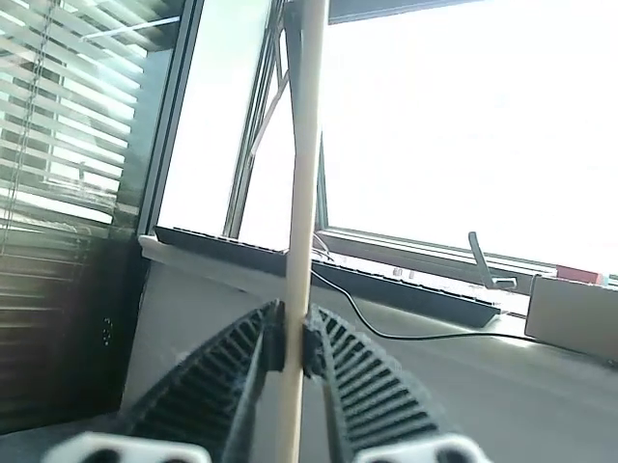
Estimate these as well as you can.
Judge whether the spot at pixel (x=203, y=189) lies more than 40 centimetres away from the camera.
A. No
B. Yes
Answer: B
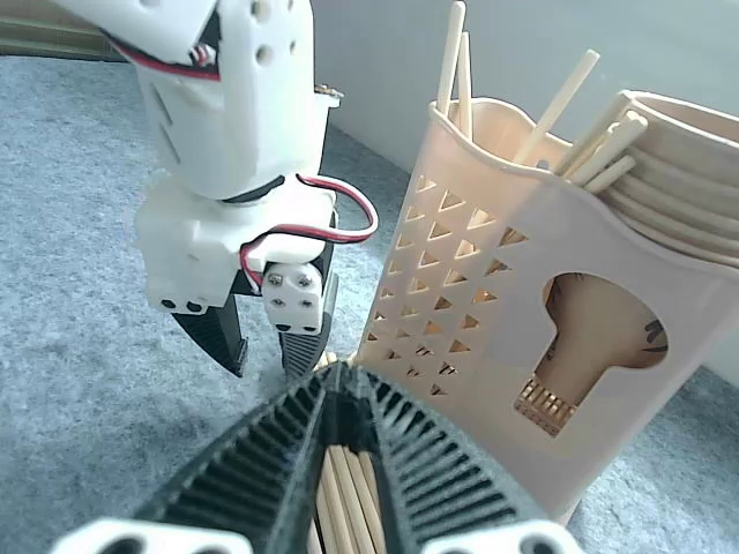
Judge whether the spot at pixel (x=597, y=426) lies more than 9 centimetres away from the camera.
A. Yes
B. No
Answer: A
